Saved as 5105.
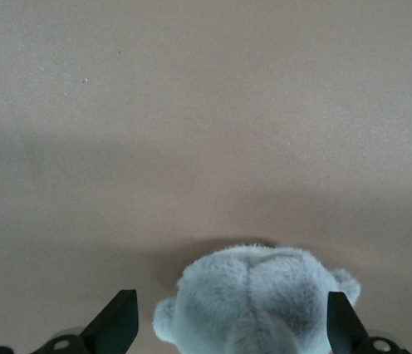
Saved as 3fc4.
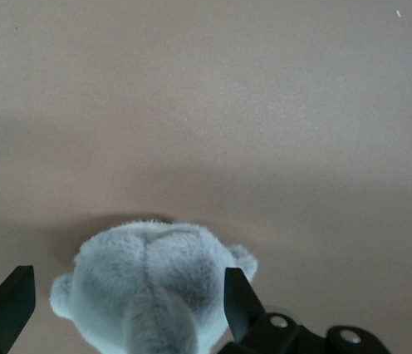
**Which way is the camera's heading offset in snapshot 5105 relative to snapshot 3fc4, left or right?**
Left

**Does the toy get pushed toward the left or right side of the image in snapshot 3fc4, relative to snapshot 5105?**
Left

